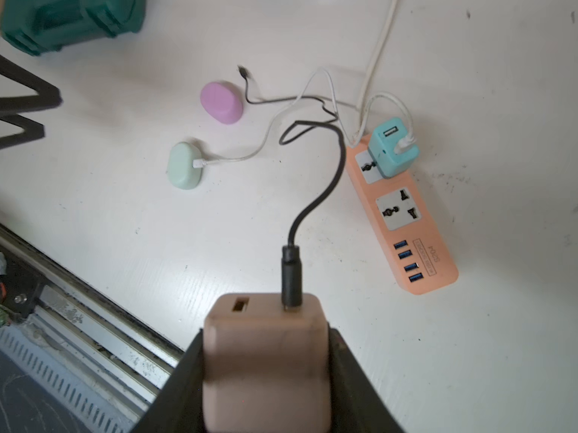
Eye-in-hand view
Left/right direction to push the purple case at pixel 222,102 to the teal adapter at pixel 392,150: right.
Along the camera's depth axis, the teal adapter at pixel 392,150 relative to the beige-pink USB adapter at pixel 266,363 is farther.
Horizontally in the image, the purple case at pixel 222,102 is, relative to the orange power strip, to the left.
Vertical direction of the purple case at pixel 222,102 from the orange power strip in the frame: up
Distance to the camera of the mint case at pixel 184,165, compared with the beige-pink USB adapter at pixel 266,363: farther.
In this picture, the orange power strip is positioned, with respect to the beige-pink USB adapter at pixel 266,363, to the right.
toward the purple case at pixel 222,102, the camera-relative depth direction for the teal adapter at pixel 392,150: farther
